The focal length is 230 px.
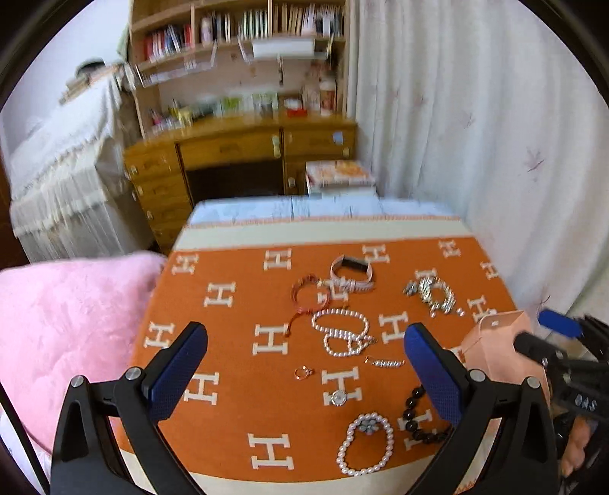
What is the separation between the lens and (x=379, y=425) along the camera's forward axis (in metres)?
0.208

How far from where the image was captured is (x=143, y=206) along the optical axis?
106.2 centimetres

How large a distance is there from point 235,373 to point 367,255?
0.945 ft

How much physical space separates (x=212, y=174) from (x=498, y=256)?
1.241 m

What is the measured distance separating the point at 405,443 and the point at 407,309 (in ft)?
0.644

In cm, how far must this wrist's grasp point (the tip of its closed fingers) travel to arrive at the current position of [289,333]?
18.2

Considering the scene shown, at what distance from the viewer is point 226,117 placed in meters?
1.102

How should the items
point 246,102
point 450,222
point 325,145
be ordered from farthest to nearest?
1. point 246,102
2. point 325,145
3. point 450,222

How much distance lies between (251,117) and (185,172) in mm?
427

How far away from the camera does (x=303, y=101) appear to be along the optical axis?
1.181 m

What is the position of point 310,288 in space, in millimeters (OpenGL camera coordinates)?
(11, -46, -355)

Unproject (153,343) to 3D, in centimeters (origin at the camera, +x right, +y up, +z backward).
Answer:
(-22.2, -12.6, -27.9)

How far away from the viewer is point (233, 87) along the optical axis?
1.126 meters

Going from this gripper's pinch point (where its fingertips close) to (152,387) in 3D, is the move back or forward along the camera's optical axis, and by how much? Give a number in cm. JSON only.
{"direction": "back", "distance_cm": 7.3}

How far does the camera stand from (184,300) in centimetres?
33.6

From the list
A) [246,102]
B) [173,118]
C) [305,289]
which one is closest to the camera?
[305,289]

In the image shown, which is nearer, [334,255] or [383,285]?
[383,285]

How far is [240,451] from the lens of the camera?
0.620 ft

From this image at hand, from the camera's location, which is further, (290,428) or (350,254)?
(350,254)

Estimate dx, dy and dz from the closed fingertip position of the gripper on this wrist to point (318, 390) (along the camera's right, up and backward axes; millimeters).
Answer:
(18, -122, -116)

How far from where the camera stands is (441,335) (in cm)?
28.6

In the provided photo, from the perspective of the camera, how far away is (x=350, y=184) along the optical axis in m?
0.828

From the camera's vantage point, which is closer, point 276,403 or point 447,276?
point 276,403

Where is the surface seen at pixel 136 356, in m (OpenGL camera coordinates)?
(-0.249, -0.146, -0.260)

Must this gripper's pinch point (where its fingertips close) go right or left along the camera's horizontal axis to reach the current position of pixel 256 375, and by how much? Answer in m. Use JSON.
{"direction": "left", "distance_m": 0.057}

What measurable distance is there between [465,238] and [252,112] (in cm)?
124.0

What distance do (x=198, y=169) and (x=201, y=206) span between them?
68.5 cm
